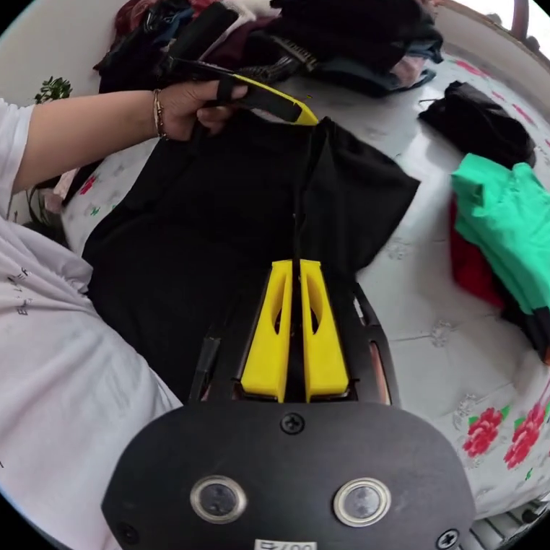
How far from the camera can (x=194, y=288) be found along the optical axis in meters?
0.252

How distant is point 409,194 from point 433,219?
0.156 ft

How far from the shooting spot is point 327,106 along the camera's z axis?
1.056 feet

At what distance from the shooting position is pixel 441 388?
0.539ft

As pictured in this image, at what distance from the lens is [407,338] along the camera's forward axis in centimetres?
19.0

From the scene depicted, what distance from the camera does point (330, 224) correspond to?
22.4cm

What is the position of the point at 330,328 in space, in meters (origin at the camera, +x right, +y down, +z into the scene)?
(0.022, 0.021, 0.077)

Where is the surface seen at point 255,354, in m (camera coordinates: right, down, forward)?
(-0.007, 0.028, 0.070)

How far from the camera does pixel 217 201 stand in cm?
28.4

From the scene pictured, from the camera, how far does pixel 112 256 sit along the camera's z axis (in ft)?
0.964

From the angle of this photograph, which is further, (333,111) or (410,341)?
(333,111)

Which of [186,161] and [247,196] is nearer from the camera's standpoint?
[247,196]

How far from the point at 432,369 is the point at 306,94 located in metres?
0.556

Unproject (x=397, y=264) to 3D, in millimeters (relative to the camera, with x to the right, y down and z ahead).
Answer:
(144, -12, 214)

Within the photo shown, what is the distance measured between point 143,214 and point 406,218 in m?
0.415

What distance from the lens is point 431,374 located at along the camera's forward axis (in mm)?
172

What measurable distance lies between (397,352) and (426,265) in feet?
0.362

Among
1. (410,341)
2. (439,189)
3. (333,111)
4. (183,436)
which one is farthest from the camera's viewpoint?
(333,111)

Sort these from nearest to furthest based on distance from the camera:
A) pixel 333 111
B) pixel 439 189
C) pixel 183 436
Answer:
pixel 183 436, pixel 439 189, pixel 333 111

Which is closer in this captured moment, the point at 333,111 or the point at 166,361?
the point at 166,361

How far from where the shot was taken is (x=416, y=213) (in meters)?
0.226

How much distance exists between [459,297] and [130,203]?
54.4 cm

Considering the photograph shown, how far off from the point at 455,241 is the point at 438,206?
65mm
